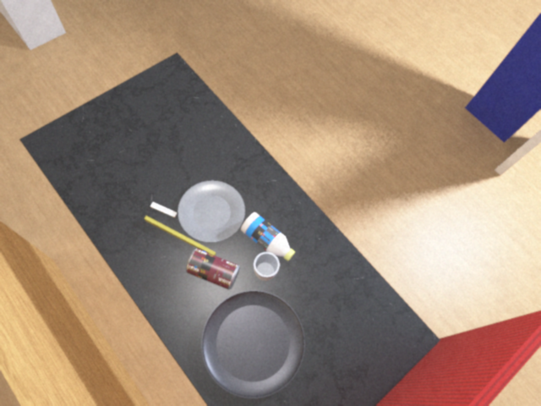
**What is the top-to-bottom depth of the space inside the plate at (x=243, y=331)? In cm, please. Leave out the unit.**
1.6

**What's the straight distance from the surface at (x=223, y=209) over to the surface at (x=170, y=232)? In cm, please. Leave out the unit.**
15.5

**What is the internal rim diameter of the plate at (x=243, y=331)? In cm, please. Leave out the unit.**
24.5

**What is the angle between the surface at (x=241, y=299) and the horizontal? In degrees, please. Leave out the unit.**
21

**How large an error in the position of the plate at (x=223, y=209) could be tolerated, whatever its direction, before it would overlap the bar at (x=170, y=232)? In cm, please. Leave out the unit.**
0.8

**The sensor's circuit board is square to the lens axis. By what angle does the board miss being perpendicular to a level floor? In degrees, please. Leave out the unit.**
66

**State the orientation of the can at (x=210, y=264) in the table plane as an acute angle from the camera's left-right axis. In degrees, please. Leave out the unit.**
21

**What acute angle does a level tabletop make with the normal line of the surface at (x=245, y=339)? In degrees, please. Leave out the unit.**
90

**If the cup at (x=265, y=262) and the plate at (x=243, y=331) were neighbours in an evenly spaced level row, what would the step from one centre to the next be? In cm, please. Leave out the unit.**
17.9

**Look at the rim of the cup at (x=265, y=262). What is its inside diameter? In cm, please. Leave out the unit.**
5.6

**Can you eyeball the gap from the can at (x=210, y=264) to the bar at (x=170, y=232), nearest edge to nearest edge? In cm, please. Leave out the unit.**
0.7

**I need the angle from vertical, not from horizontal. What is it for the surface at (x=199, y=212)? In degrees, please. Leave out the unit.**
90

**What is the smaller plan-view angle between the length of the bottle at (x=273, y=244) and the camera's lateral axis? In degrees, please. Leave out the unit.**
40

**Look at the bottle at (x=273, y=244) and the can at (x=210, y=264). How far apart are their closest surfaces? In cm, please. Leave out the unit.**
7.7

